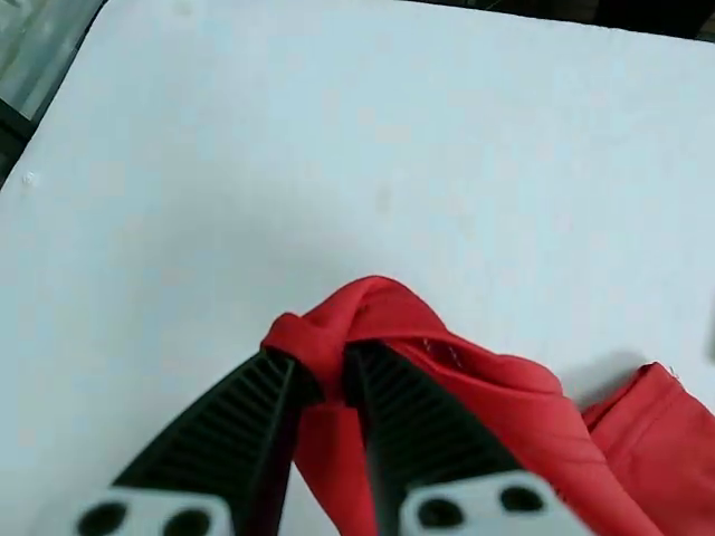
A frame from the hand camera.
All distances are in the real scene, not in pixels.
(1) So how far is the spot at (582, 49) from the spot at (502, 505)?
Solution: 34.4 cm
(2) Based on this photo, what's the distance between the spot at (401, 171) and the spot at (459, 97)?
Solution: 6.6 cm
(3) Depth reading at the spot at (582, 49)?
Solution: 33.9 cm
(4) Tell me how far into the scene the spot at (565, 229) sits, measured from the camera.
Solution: 30.4 cm
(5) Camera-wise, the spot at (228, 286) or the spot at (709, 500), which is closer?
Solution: the spot at (709, 500)
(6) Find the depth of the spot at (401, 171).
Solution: 33.3 cm
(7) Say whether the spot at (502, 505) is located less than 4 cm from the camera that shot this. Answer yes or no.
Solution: no
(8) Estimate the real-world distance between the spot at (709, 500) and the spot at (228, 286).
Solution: 28.2 cm
